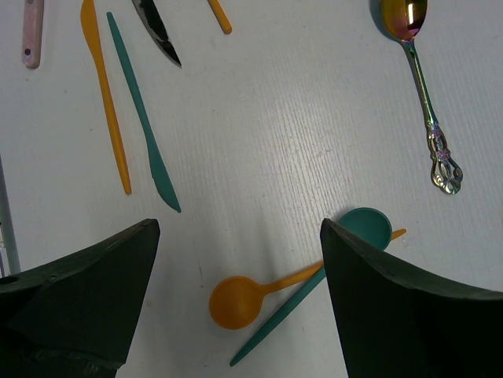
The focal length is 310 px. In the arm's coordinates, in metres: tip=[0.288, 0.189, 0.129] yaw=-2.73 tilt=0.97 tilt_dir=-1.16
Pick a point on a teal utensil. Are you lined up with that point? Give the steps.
Teal utensil: at (158, 169)
Spot straight below the gripper: (244, 224)
Offset right in the image ≈ -0.075 m
Offset up in the image ≈ 0.047 m
Image right, in the arm's axes = (cos(yaw), sin(yaw)) = (cos(-2.73), sin(-2.73)) = (-0.916, -0.400)
Image up, in the arm's axes = (-sin(yaw), cos(yaw)) = (0.400, -0.916)
Move = offset right × image right + offset up × image up = -0.075 × (-0.916, -0.400) + 0.047 × (0.400, -0.916) = (0.087, -0.013) m
New position = tip + move = (0.288, 0.189) + (0.087, -0.013) = (0.375, 0.176) m
Length of the move = √(0.087² + (-0.013)²) = 0.088 m
Lined up (within 0.02 m)? 0.088 ≥ 0.02, so no
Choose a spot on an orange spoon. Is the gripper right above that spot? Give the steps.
Orange spoon: at (236, 299)
Spot straight below the gripper: (244, 224)
Offset right in the image ≈ -0.006 m
Offset up in the image ≈ -0.061 m
Image right, in the arm's axes = (cos(yaw), sin(yaw)) = (cos(-2.73), sin(-2.73)) = (-0.916, -0.400)
Image up, in the arm's axes = (-sin(yaw), cos(yaw)) = (0.400, -0.916)
Move = offset right × image right + offset up × image up = -0.006 × (-0.916, -0.400) + (-0.061) × (0.400, -0.916) = (-0.019, 0.058) m
New position = tip + move = (0.288, 0.189) + (-0.019, 0.058) = (0.269, 0.247) m
Length of the move = √((-0.019)² + 0.058²) = 0.061 m
Lined up (within 0.02 m)? 0.061 ≥ 0.02, so no
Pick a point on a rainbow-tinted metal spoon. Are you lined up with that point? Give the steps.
Rainbow-tinted metal spoon: at (404, 16)
Spot straight below the gripper: (244, 224)
Offset right in the image ≈ 0.134 m
Offset up in the image ≈ 0.175 m
Image right, in the arm's axes = (cos(yaw), sin(yaw)) = (cos(-2.73), sin(-2.73)) = (-0.916, -0.400)
Image up, in the arm's axes = (-sin(yaw), cos(yaw)) = (0.400, -0.916)
Move = offset right × image right + offset up × image up = 0.134 × (-0.916, -0.400) + 0.175 × (0.400, -0.916) = (-0.053, -0.214) m
New position = tip + move = (0.288, 0.189) + (-0.053, -0.214) = (0.235, -0.025) m
Length of the move = √((-0.053)² + (-0.214)²) = 0.220 m
Lined up (within 0.02 m)? 0.220 ≥ 0.02, so no
